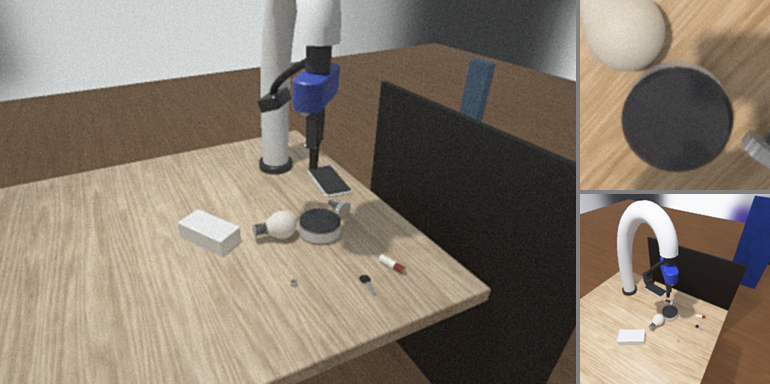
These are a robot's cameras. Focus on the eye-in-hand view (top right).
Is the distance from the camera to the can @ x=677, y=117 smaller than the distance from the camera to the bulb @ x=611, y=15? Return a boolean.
false
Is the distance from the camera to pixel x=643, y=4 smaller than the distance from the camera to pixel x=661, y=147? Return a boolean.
true
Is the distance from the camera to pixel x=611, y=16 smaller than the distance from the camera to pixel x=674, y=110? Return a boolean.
true
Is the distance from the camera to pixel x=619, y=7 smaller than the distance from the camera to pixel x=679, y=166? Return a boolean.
true
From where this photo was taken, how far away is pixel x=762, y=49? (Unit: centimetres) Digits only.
26.0
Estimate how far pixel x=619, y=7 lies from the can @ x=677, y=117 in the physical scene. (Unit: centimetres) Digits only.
8.7
